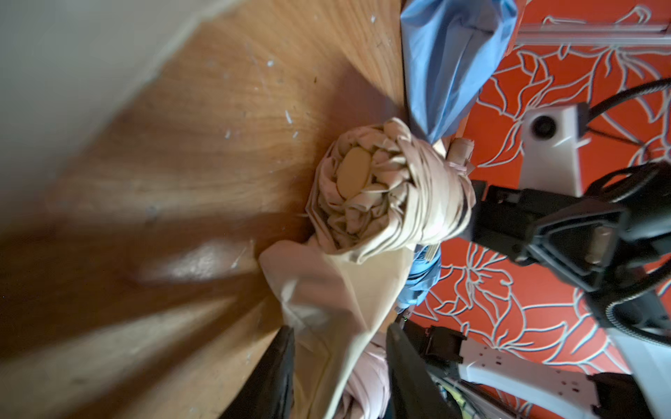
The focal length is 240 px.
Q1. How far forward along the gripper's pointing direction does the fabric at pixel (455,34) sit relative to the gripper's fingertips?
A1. About 10.2 centimeters along the axis.

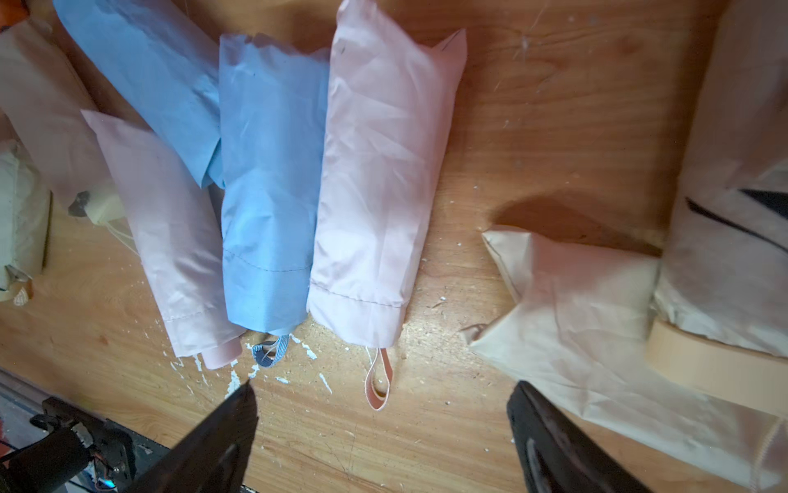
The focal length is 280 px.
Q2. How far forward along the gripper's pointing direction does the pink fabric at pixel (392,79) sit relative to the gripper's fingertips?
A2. About 8.3 centimeters along the axis.

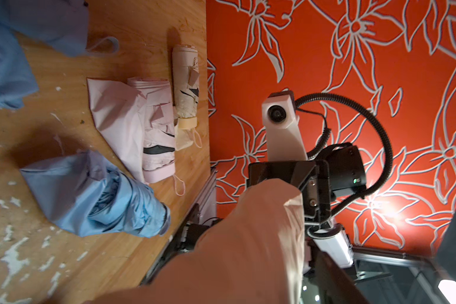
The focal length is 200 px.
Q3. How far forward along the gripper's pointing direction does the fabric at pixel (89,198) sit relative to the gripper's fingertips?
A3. About 8.5 centimeters along the axis.

